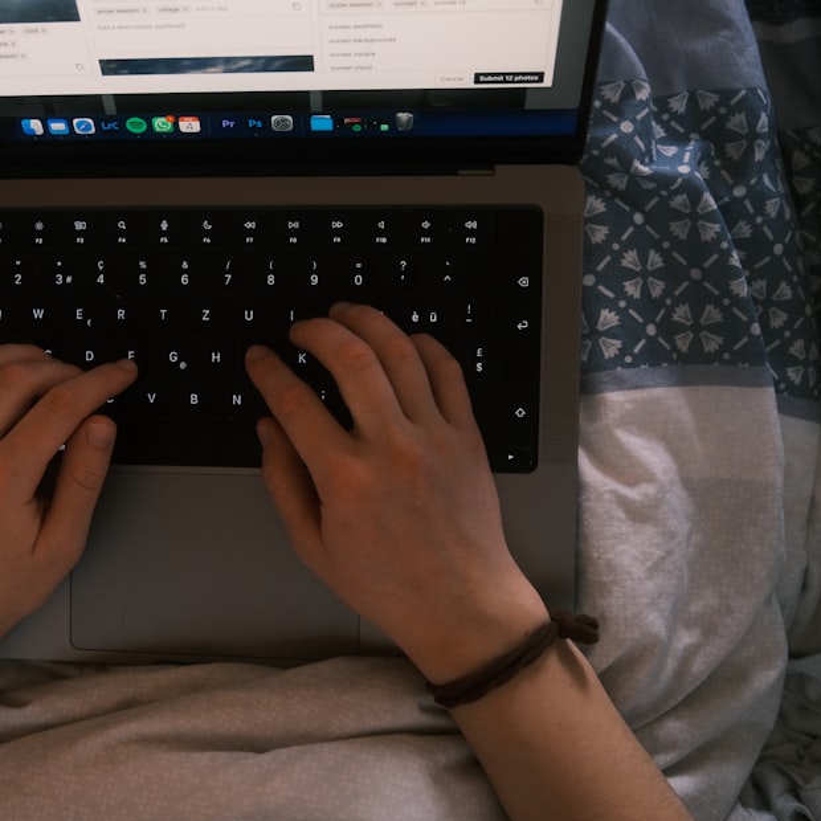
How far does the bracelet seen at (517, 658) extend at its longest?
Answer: 7.3 centimeters
